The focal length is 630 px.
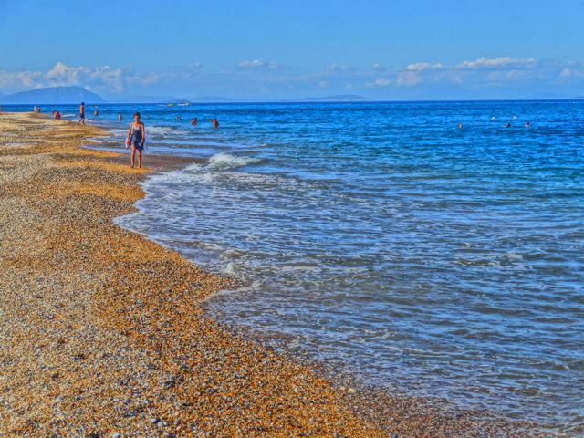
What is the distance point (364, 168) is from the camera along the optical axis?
95.0 ft

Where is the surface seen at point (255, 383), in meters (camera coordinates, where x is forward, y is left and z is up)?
(6.49, 0.37, -1.71)

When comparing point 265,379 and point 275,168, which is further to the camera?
point 275,168

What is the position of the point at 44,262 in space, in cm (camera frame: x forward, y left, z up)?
(1059, 420, -73)

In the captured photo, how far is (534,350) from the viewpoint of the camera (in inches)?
300

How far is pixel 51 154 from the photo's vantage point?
96.0ft

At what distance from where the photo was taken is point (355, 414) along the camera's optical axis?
6.01m

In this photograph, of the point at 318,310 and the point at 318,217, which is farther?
the point at 318,217

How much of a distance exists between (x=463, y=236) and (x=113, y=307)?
827 centimetres

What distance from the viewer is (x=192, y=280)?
33.5 feet

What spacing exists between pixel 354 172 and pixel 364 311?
18.7m

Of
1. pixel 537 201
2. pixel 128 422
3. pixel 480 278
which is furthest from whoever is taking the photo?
pixel 537 201

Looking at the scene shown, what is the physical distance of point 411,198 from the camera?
1969 cm

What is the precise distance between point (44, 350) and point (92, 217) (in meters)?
8.41

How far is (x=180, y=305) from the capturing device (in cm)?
898

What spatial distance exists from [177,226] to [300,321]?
268 inches

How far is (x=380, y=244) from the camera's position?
13.1m

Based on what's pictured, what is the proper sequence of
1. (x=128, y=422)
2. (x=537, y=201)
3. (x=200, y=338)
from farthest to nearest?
(x=537, y=201)
(x=200, y=338)
(x=128, y=422)

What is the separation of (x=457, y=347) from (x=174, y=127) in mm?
64340

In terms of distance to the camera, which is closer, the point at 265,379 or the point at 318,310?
the point at 265,379

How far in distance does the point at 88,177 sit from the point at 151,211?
242 inches

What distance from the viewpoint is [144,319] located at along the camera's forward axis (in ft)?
26.7

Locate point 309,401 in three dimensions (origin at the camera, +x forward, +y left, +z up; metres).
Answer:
(6.18, -0.18, -1.81)
